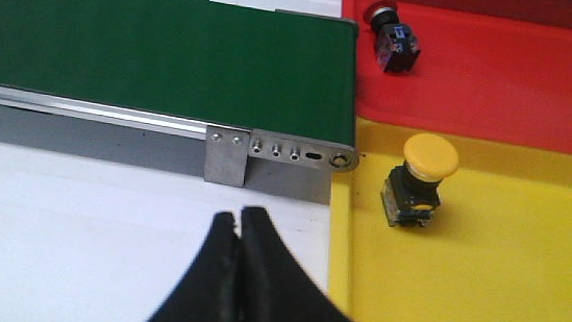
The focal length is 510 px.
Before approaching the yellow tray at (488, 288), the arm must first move 17.9 cm right and 18.1 cm down.
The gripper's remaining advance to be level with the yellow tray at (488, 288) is 20.9 cm.
